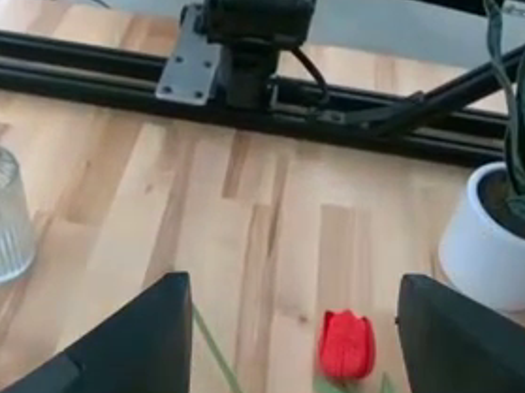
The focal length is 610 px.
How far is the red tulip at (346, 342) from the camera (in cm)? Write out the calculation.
True span ≈ 4.5 cm
Endpoints: (346, 311), (346, 378)
Apparent span = 378 − 311 = 67 px
Depth = focal length × true span ÷ apparent span = 610 × 4.5 ÷ 67 = 41.0 cm
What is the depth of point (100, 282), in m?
0.466
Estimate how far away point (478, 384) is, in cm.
7.7
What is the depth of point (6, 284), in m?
0.452
